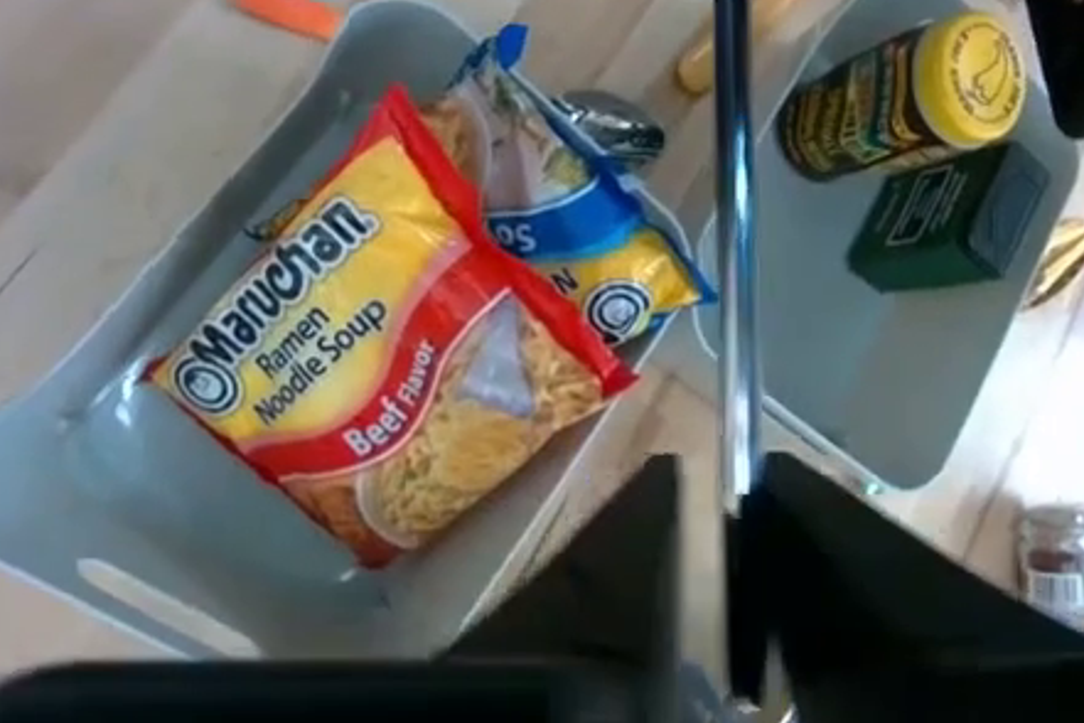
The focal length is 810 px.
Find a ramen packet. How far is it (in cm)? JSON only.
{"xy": [387, 365], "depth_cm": 23.6}
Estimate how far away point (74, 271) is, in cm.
27.1
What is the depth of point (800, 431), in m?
0.304
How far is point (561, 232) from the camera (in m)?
0.246
